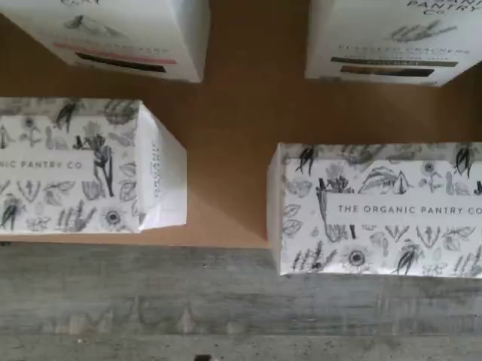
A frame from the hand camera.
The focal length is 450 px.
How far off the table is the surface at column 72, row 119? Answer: It's 186 millimetres up.
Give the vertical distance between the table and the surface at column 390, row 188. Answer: It's 186 millimetres up.
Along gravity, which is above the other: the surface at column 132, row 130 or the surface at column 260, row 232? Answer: The surface at column 132, row 130 is higher.
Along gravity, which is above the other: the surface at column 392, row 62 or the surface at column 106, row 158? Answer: It's the surface at column 106, row 158.
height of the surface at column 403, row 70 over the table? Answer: Its height is 40 millimetres.
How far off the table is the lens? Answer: It's 398 millimetres up.
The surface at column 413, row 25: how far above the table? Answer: It's 124 millimetres up.
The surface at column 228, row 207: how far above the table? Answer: It's 0 millimetres up.
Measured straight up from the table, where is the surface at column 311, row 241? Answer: Its height is 185 millimetres.
